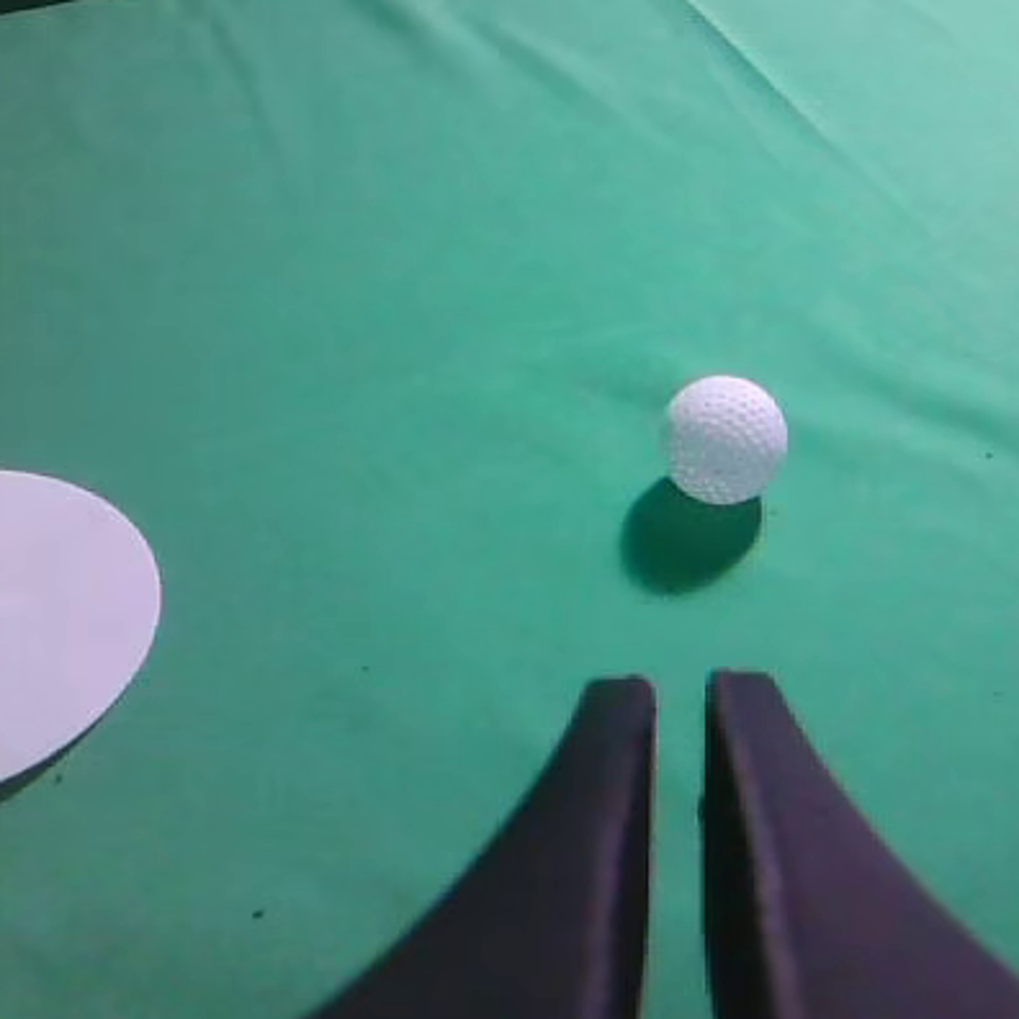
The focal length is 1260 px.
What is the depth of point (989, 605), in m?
0.37
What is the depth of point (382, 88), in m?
0.58
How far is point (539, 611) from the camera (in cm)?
36.7
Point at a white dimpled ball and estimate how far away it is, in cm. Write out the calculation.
Position in the image: (729, 436)
Edges: (726, 376), (726, 503)
Size in pixels = 503 − 376 = 127 px
True size ≈ 3.8 cm
Distance = focal length × true size / size in pixels = 1260 × 3.8 / 127 = 37.7 cm
